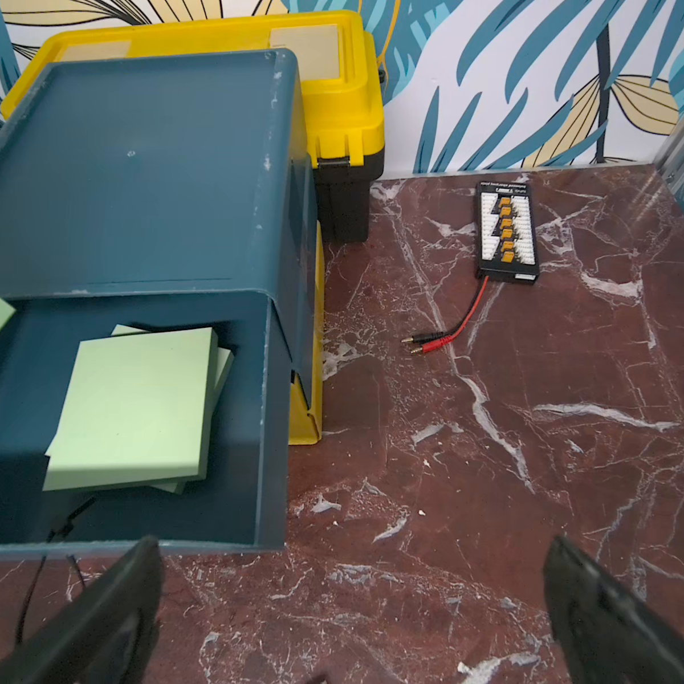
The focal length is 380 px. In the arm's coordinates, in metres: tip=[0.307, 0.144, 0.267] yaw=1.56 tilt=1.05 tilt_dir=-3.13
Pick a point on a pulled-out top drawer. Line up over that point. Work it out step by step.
Pulled-out top drawer: at (276, 427)
Where the gripper would land: (368, 595)
Error right in the picture ≈ -0.038 m
Error up in the picture ≈ 0.054 m
Picture right, in the arm's axes = (cos(yaw), sin(yaw)) = (cos(1.56), sin(1.56)) = (0.011, 1.000)
Picture up, in the arm's axes = (-sin(yaw), cos(yaw)) = (-1.000, 0.011)
Move = error right × picture right + error up × picture up = -0.038 × (0.011, 1.000) + 0.054 × (-1.000, 0.011) = (-0.054, -0.037) m
New position = tip + move = (0.307, 0.144) + (-0.054, -0.037) = (0.253, 0.107) m
Length of the move = √((-0.054)² + (-0.037)²) = 0.065 m
Lined up before the move (within 0.02 m)? 0.065 ≥ 0.02, so no
